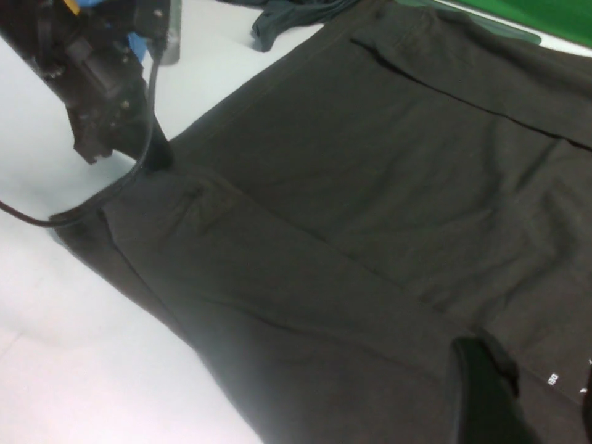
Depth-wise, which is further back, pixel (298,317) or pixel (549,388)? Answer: pixel (298,317)
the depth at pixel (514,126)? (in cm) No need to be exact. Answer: 57
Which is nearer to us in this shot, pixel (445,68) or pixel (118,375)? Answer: pixel (118,375)
